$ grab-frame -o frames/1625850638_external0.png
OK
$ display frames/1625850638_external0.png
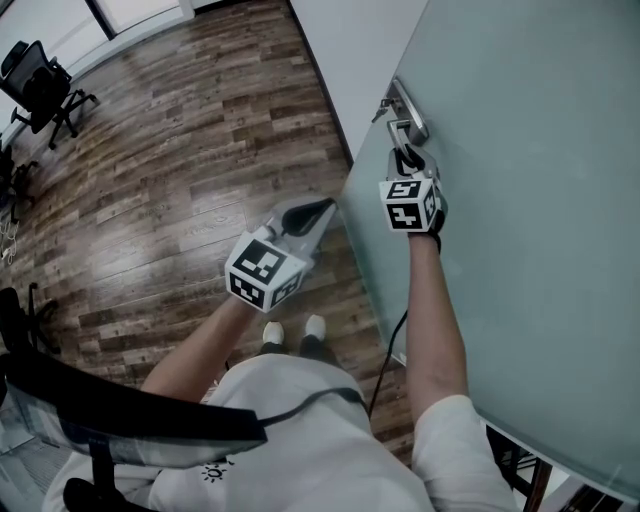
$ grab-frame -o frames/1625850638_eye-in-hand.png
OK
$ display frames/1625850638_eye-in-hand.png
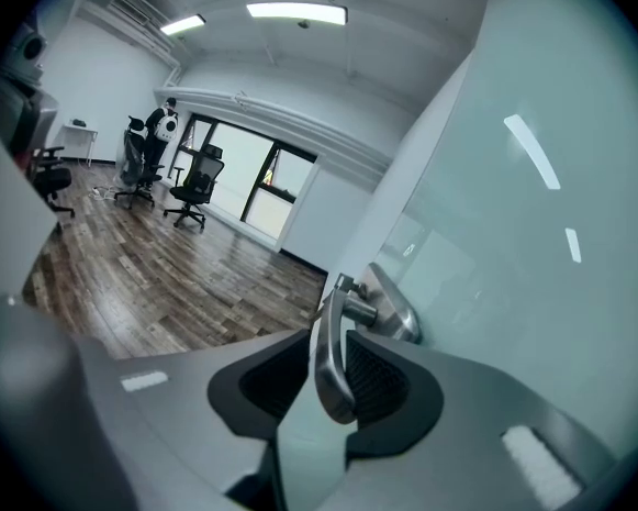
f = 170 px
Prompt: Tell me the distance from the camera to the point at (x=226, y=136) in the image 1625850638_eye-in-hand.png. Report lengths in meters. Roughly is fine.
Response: 2.7 m.

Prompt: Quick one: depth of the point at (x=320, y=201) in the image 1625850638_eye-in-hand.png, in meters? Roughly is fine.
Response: 2.5 m.

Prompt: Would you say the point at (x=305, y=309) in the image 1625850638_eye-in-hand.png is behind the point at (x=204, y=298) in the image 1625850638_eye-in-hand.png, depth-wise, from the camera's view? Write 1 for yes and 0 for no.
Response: 1

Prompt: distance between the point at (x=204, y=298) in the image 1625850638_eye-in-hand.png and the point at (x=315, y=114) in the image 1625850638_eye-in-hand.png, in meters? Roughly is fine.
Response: 2.8 m.

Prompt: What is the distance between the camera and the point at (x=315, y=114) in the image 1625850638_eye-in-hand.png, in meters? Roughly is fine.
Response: 2.1 m.

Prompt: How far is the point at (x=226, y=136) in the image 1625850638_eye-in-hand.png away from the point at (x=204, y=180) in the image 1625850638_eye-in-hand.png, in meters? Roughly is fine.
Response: 1.4 m.

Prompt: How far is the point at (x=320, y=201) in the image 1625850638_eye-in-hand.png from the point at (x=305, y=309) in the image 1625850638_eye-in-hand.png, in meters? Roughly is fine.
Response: 1.6 m.

